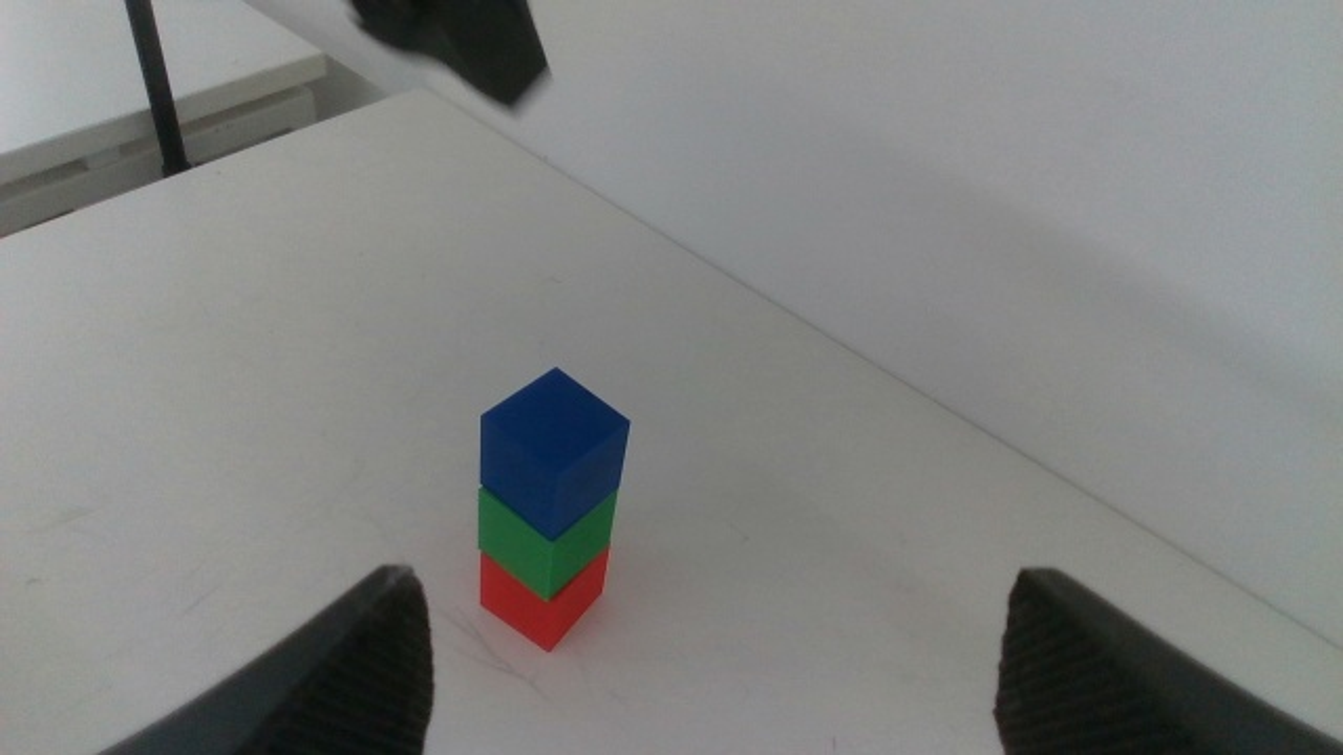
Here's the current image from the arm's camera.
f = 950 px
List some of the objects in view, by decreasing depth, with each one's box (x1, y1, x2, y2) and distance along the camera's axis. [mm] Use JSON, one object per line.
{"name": "red cube", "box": [481, 547, 609, 650], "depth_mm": 504}
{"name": "green cube", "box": [478, 487, 617, 600], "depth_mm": 467}
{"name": "blue cube", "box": [481, 369, 630, 539], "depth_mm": 424}

